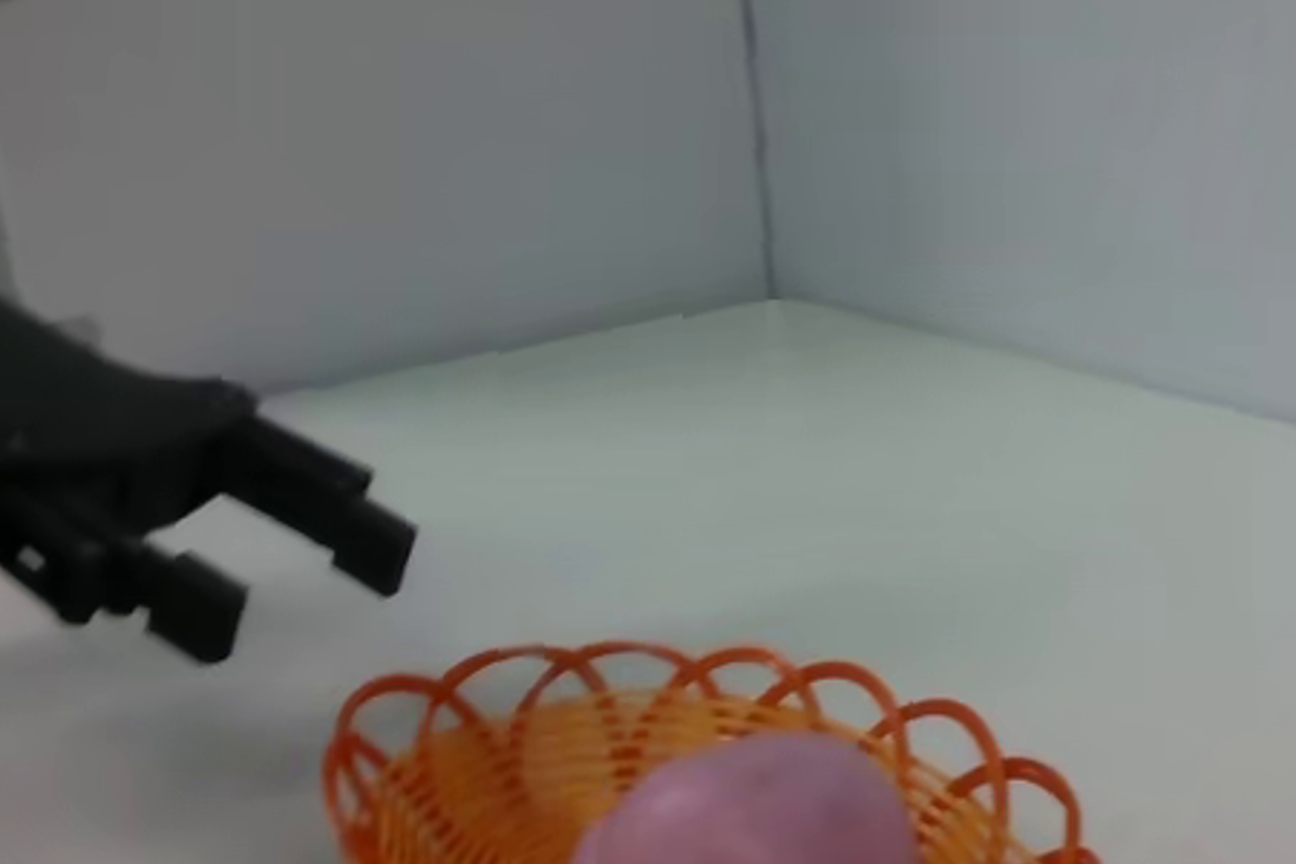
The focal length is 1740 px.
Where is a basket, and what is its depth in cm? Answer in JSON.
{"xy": [462, 819], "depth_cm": 37.6}
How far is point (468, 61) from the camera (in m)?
0.89
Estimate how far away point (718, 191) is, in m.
0.97
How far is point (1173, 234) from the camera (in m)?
0.71
